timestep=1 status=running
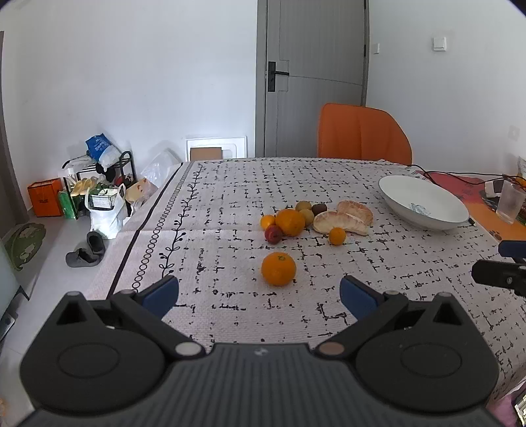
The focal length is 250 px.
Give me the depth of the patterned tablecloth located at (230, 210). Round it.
Around 16 inches.

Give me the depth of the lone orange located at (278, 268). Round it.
Around 10 inches.

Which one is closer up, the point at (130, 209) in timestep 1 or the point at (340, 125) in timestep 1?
The point at (340, 125) in timestep 1.

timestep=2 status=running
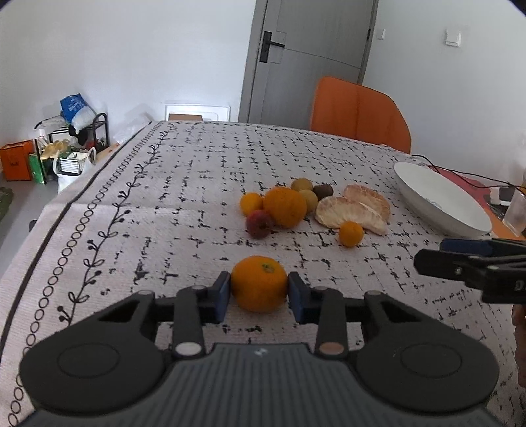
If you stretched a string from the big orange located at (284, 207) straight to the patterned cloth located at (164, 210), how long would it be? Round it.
Around 4 inches.

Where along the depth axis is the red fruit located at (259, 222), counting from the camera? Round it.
Around 8 inches.

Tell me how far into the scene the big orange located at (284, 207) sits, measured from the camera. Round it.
Around 9 inches.

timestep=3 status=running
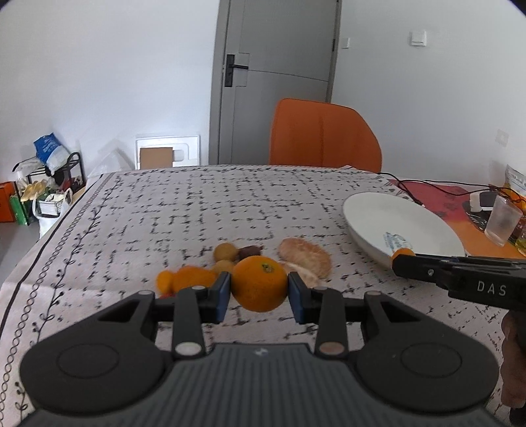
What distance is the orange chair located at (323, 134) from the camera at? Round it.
Around 33 inches.

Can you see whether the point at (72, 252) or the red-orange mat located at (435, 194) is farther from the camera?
The red-orange mat located at (435, 194).

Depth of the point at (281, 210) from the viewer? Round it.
Around 15 inches.

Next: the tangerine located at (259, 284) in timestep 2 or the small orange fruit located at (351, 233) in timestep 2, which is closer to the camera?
The tangerine.

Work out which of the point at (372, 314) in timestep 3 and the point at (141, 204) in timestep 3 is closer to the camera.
The point at (372, 314) in timestep 3.

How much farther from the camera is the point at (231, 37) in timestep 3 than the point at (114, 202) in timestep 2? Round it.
42 inches.

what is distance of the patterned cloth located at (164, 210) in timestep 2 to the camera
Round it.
Around 9 inches.

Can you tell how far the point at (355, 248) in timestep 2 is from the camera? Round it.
Around 9 inches.

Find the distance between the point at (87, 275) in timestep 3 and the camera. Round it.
Around 8 inches.

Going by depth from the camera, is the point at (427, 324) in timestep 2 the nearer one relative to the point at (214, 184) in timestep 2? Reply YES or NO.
YES.

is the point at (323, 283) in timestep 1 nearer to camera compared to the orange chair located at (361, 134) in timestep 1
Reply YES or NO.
YES.

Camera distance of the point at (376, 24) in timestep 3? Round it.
Around 39 inches.

